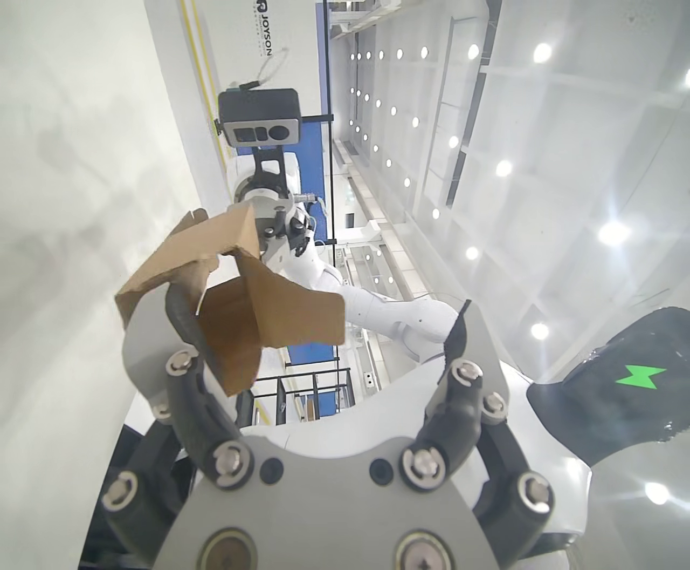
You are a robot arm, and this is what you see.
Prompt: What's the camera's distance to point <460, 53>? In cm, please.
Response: 430.8 cm

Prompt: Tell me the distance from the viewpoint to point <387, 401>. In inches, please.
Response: 17.2 in

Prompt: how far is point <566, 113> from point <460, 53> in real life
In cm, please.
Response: 238.3 cm

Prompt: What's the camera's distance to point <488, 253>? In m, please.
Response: 4.512 m

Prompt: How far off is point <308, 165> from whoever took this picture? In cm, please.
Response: 284.6 cm

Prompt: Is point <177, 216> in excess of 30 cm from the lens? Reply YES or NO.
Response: YES

